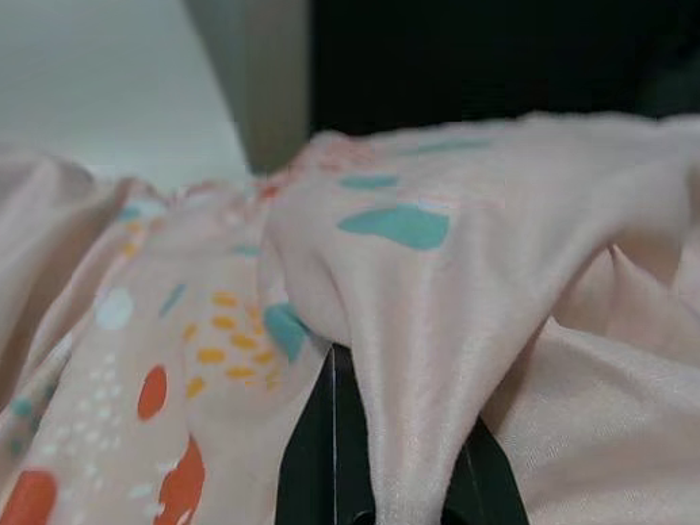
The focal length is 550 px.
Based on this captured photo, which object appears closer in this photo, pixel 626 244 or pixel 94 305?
pixel 626 244

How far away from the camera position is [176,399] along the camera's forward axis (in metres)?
0.146

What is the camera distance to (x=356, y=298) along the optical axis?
0.288 ft

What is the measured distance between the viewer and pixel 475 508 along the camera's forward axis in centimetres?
6.7

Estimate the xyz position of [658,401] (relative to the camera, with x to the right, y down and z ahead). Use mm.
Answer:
(51, 23, 92)

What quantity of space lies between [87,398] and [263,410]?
65mm

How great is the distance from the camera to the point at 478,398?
7.6 centimetres

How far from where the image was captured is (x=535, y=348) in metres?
0.094

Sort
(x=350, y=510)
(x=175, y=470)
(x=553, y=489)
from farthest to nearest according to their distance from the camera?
(x=175, y=470), (x=553, y=489), (x=350, y=510)

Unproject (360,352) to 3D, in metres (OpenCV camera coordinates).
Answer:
(0.002, 0.013, 0.080)

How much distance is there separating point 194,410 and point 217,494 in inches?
1.04

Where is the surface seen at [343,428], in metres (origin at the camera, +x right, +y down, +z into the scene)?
(-0.001, 0.023, 0.075)

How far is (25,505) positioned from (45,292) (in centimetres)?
8.4

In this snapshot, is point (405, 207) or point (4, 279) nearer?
point (405, 207)

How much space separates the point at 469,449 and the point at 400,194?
0.060 metres

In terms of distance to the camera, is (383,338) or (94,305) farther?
(94,305)

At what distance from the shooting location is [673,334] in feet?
0.382

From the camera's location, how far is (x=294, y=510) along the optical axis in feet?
0.219

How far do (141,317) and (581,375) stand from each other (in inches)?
5.26

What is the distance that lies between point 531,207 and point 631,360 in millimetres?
34

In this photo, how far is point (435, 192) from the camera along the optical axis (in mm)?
114

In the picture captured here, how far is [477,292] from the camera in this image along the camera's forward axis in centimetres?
8.8

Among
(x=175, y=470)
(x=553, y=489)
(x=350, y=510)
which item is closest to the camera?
(x=350, y=510)
